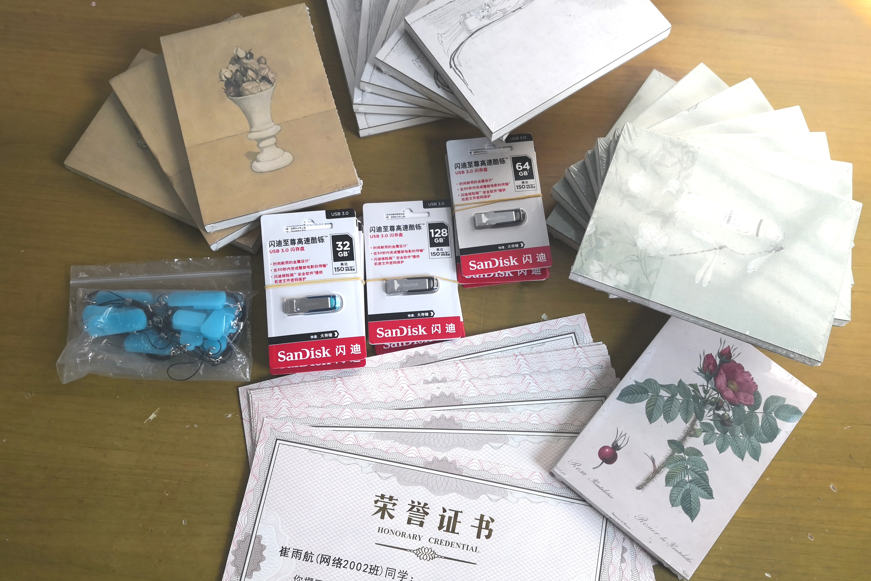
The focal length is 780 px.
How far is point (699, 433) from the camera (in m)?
0.63
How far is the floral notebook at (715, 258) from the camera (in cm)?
58.2
